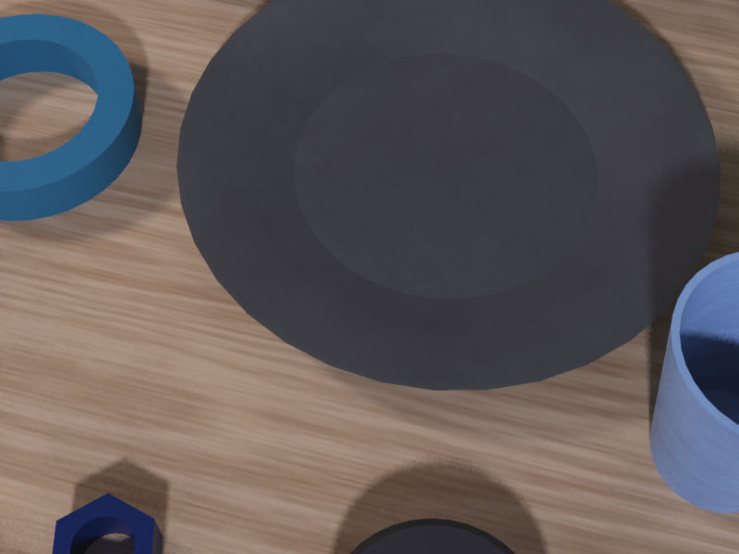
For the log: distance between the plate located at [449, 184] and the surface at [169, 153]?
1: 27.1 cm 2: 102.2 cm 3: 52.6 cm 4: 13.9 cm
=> 4
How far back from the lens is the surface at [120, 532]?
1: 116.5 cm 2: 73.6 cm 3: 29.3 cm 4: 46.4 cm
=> 4
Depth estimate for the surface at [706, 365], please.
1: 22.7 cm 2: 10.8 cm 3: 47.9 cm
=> 3
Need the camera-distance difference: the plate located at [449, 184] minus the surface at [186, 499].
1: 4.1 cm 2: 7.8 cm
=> 2
